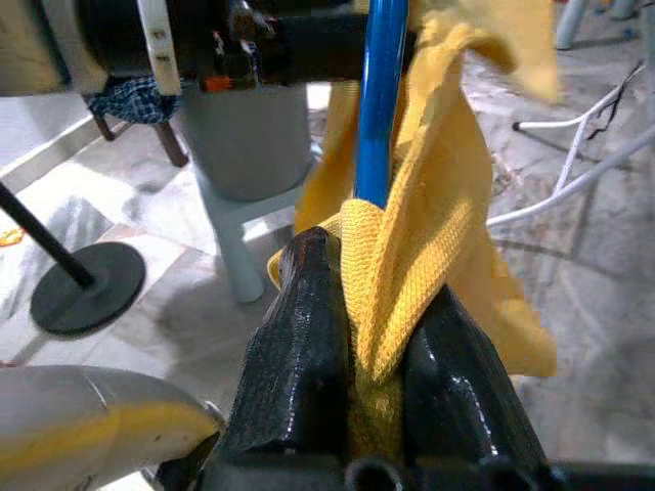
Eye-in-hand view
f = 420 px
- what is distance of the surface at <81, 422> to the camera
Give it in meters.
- 0.274 m from the camera.
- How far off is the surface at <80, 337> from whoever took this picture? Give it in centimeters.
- The depth is 98.9 cm.
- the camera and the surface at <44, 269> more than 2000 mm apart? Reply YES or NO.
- NO.
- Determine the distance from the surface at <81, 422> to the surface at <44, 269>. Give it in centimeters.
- Straight line: 108.1 cm.
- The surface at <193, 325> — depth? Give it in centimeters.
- About 97.6 cm.
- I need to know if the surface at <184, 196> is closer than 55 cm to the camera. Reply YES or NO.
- NO.
